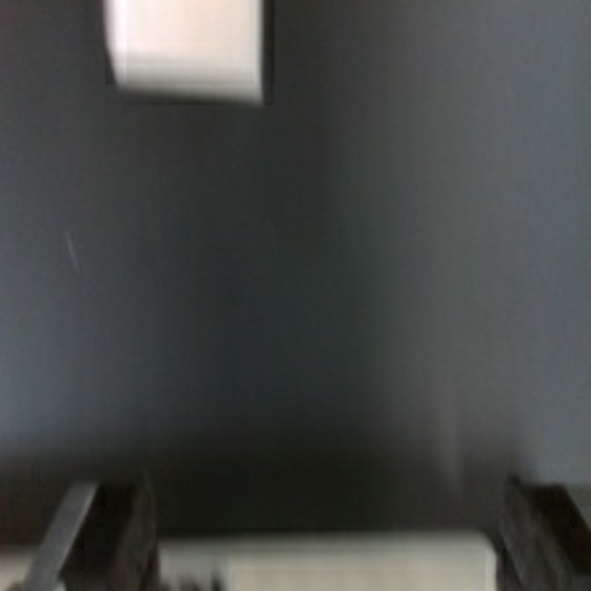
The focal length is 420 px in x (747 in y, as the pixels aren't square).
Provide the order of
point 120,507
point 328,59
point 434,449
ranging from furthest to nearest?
point 434,449, point 328,59, point 120,507

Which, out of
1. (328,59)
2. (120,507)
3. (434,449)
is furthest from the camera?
(434,449)

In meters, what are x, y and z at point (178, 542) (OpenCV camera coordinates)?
(-0.040, 0.047, 0.138)

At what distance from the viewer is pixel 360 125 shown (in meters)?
0.12

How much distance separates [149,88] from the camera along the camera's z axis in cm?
11.6

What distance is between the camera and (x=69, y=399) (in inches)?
5.06

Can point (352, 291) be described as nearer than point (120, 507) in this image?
No

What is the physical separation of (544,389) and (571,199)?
0.04 meters

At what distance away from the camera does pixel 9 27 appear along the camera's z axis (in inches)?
4.38

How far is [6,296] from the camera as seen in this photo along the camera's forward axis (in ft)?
0.40

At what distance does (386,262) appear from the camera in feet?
0.43

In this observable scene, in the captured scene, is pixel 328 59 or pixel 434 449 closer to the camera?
pixel 328 59

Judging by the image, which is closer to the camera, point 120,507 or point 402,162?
point 120,507

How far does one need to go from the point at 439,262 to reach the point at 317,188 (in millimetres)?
41

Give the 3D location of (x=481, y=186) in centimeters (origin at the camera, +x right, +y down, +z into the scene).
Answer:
(5.6, -1.8, 12.9)

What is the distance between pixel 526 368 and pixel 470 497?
3.1 centimetres

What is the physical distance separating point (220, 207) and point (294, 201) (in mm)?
22

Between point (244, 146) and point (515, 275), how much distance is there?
0.09 m

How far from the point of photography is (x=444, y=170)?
0.419 feet

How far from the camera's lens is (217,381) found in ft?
0.43

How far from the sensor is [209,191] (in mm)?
123

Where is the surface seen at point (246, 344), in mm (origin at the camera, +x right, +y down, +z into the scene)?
(-17, 9, 130)
